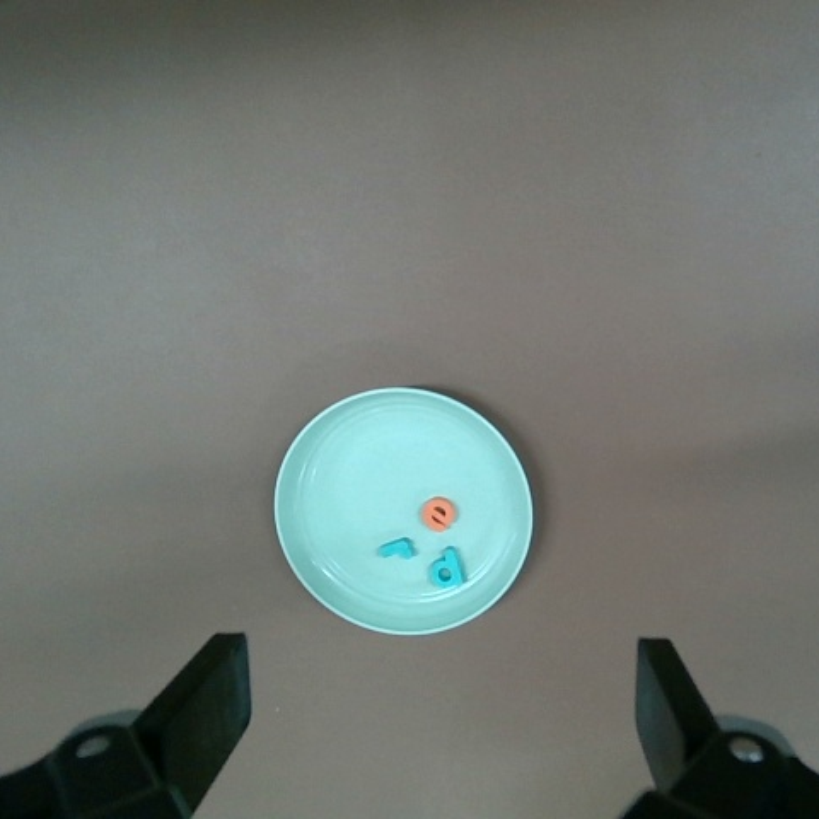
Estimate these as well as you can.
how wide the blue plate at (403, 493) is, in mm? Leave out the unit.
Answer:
198
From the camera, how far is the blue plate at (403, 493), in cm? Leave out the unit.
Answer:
52.2
